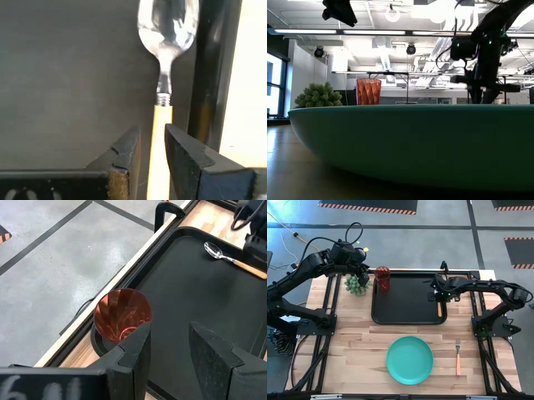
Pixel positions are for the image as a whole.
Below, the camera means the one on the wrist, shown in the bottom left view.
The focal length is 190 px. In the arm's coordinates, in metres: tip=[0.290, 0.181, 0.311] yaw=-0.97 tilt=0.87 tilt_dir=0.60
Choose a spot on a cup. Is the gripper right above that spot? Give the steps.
Cup: at (123, 313)
Spot straight below the gripper: (160, 383)
Gap right in the image ≈ -0.071 m
Gap up in the image ≈ 0.109 m
Image right, in the arm's axes = (cos(yaw), sin(yaw)) = (cos(-0.97), sin(-0.97)) = (0.565, -0.825)
Image up, in the arm's axes = (-sin(yaw), cos(yaw)) = (0.825, 0.565)
Move = gap right × image right + gap up × image up = -0.071 × (0.565, -0.825) + 0.109 × (0.825, 0.565) = (0.050, 0.120) m
Target = tip + move = (0.290, 0.181) + (0.050, 0.120) = (0.340, 0.301) m
Distance to move = √(0.050² + 0.120²) = 0.130 m
Lined up (within 0.02 m)? 0.130 ≥ 0.02, so no
